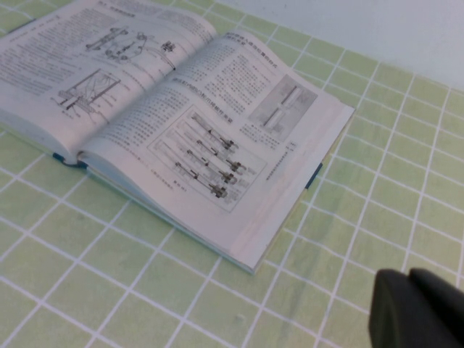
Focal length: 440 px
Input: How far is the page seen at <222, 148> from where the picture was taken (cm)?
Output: about 43.0 centimetres
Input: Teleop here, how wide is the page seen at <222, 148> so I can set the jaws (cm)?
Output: about 17.7 centimetres
